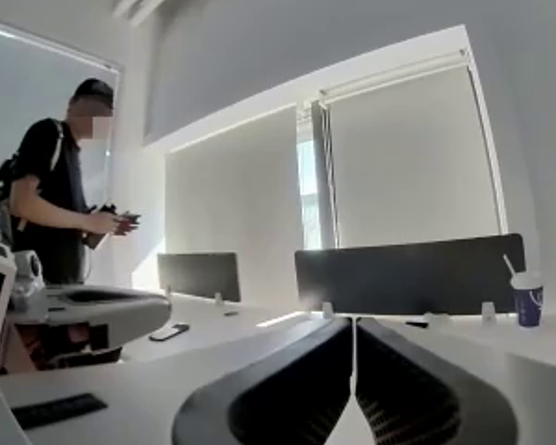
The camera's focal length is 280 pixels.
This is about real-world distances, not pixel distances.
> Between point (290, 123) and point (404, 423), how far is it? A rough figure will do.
1.4 meters.
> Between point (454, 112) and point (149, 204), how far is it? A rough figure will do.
2.1 meters.
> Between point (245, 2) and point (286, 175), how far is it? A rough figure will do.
1.2 meters.
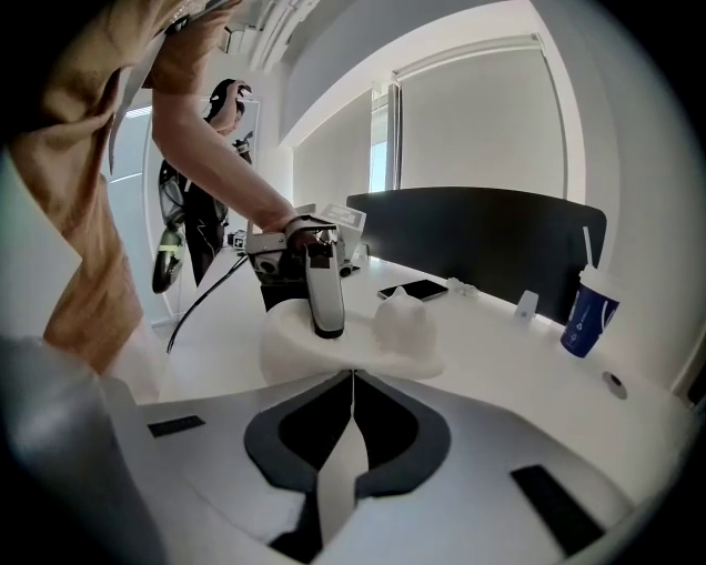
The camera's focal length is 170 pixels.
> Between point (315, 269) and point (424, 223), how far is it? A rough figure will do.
0.4 meters.
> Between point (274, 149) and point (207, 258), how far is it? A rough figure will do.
1.5 meters.
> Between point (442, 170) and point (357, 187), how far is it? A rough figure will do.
0.5 meters.
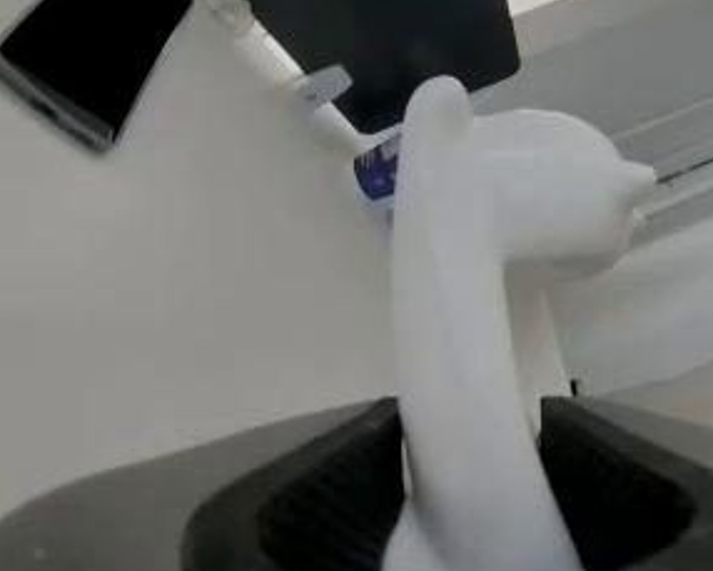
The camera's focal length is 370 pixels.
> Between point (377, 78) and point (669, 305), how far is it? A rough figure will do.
1.8 meters.
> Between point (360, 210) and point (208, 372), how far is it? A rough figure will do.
0.3 meters.
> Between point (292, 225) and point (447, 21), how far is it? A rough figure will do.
0.3 meters.
